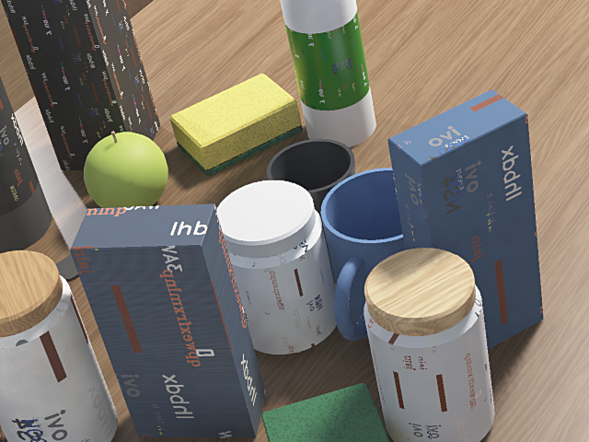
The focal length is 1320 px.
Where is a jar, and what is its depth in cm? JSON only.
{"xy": [429, 347], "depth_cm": 77.5}
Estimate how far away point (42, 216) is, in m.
1.097
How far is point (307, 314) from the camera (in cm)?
91.5
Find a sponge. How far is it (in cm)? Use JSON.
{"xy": [236, 123], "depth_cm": 112.0}
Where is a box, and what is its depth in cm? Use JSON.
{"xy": [476, 203], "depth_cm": 83.1}
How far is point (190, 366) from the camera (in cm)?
84.7
